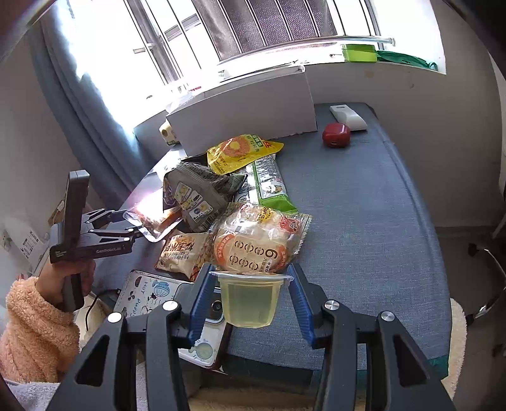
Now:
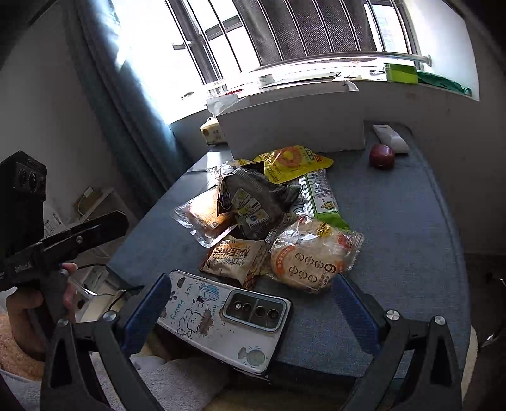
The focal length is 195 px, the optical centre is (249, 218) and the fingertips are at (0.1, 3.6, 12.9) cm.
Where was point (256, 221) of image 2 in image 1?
[200, 213]
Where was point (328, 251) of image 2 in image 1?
[268, 236]
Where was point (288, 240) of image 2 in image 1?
[228, 229]
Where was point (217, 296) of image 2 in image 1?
[167, 291]
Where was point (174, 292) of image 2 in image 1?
[132, 292]
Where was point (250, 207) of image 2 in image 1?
[192, 200]
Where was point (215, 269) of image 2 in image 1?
[167, 266]
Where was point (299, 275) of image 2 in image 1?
[239, 263]
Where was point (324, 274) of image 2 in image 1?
[265, 260]
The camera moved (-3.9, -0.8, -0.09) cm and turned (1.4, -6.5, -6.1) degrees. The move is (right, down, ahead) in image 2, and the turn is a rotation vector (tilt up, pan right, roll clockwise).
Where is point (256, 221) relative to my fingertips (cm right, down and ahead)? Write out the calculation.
Match in image 1: (200, 213)
Lens distortion: small
Corrected for the turn = (200, 213) rotated by (-1.4, 6.5, 6.1) degrees = (223, 214)
Parallax in x = 223 - 256 = -33 px
Pixels from centre = 223 - 249 = -26 px
Depth = (focal length × move right - pixels from centre × move ahead) / parallax = (195 × (-3.9) - (-26) × (-0.09)) / (-33) = (-760.5 - 2.34) / (-33) = -762.84 / (-33) = 23.1 cm
Right of the camera = (x - centre x) × depth / focal length = (256 - 249) × 23.1 / 195 = 0.8 cm
Down from the camera = (y - centre y) × depth / focal length = (221 - 218) × 23.1 / 195 = 0.4 cm
Offset = (right, down, depth) - fingertips = (0.8, 0.4, 23.1) - (0.1, 3.6, 12.9) = (0.7, -3.2, 10.2) cm
Would the fingertips close on that exact spot? no
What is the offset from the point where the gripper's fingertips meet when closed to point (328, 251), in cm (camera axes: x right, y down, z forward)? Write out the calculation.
Match in image 1: (268, 236)
Lens distortion: too large to triangulate
Depth by eye ≈ 16.8 cm
Right of the camera ≈ 7.3 cm
Down from the camera ≈ 3.1 cm
Offset = (right, down, depth) - fingertips = (7.3, 3.1, 16.8) - (0.1, 3.6, 12.9) = (7.2, -0.5, 3.9) cm
Would the fingertips close on that exact spot? no
